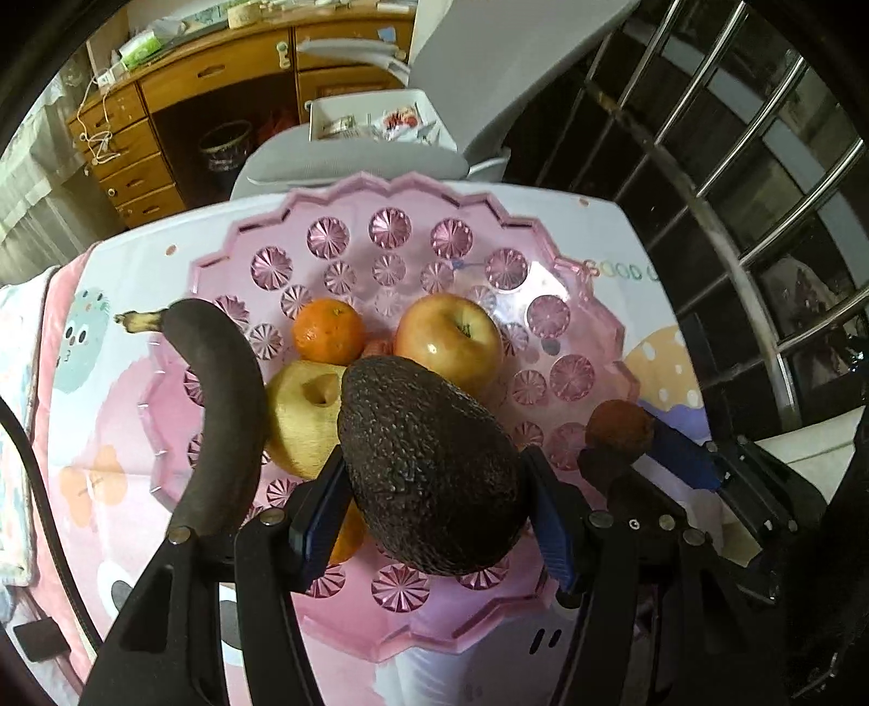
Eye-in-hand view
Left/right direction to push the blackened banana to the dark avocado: right.
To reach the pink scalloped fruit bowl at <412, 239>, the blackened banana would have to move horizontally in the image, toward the right.
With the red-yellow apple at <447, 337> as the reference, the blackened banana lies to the left in the picture.
